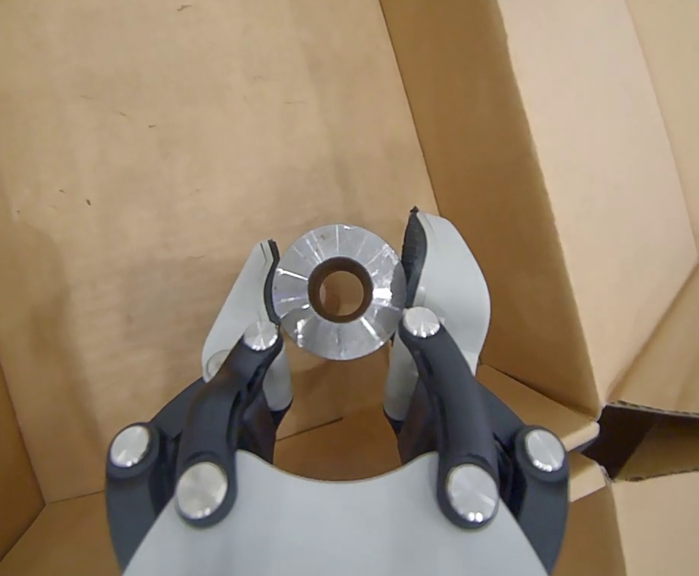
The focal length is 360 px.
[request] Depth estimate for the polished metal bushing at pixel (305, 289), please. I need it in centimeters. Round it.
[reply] 11
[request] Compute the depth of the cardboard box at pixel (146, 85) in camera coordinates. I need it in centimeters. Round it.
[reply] 15
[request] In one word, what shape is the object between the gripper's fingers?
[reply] Ring
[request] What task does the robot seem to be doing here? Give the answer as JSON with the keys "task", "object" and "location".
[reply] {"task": "picking up or placing an object", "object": "shiny metal ring", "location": "cardboard box"}
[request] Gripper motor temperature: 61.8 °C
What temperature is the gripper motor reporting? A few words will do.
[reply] 61.8 °C
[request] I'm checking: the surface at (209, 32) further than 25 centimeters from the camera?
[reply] Nope.
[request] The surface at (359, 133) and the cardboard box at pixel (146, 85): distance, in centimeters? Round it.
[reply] 10
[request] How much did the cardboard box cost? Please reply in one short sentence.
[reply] I can't tell the box's price from a photo.
